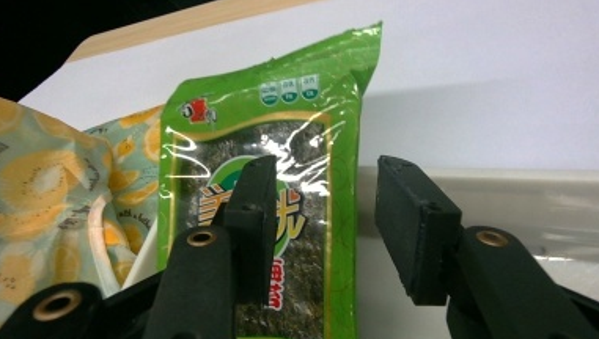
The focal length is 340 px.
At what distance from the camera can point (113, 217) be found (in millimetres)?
211

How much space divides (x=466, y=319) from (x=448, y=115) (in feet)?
0.465

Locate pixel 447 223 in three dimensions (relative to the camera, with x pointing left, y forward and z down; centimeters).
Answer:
(-3.1, 7.1, 1.1)

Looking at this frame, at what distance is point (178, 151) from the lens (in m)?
0.164

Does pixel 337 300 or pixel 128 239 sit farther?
pixel 128 239

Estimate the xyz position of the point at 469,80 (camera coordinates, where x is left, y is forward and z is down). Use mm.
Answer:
(-97, 193, -51)

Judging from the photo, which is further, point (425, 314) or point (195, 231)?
point (425, 314)

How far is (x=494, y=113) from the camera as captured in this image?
0.176 metres

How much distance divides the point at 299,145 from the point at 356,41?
4.7 cm

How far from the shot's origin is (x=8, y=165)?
20.7cm

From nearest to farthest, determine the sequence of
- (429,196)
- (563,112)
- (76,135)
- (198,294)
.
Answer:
(198,294) < (429,196) < (563,112) < (76,135)

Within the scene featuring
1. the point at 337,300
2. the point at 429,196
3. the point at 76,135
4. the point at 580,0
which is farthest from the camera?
the point at 76,135

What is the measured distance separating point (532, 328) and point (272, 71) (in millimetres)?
123

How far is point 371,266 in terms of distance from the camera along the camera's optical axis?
0.523 ft

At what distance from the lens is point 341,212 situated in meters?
0.128

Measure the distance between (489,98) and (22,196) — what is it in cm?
27.7

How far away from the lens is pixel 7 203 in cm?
20.0

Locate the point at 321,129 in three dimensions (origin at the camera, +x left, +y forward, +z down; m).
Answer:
(-0.009, 0.133, -0.016)

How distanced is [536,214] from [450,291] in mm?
78

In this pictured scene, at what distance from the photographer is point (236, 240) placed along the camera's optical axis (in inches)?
2.90

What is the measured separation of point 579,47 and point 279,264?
0.619 feet

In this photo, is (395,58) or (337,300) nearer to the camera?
(337,300)

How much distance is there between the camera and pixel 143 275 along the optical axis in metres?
0.169
